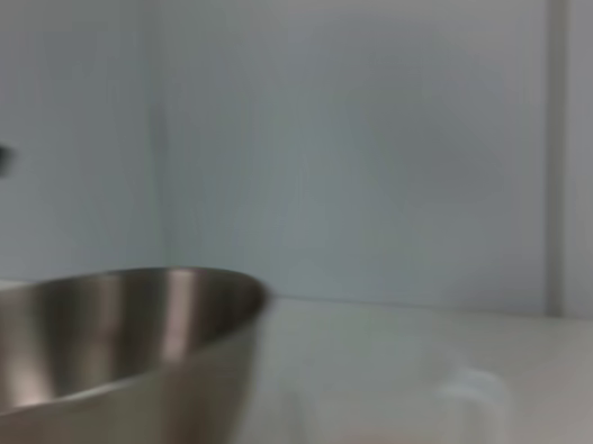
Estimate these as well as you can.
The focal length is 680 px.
[request] How far off is the spot at pixel x=209, y=21 from whoever took this picture (cm)?
[reply] about 64.4 centimeters
[request] If I'm looking through this camera, how far away is the spot at pixel x=383, y=51 (cm)?
[reply] about 55.9 centimeters
[request] If I'm looking through this camera, how far away is the spot at pixel x=289, y=441 (cm)?
[reply] about 38.4 centimeters
[request] between the spot at pixel x=353, y=399 and the spot at pixel x=240, y=136 which is further from camera
[reply] the spot at pixel x=240, y=136
[request] If I drew a straight line from the spot at pixel x=240, y=136 to the spot at pixel x=379, y=180, how long would it be (cm)?
[reply] about 14.8 centimeters
[request] How far does the spot at pixel x=209, y=21 sit from the spot at pixel x=353, y=399 (cm)?
[reply] about 38.6 centimeters
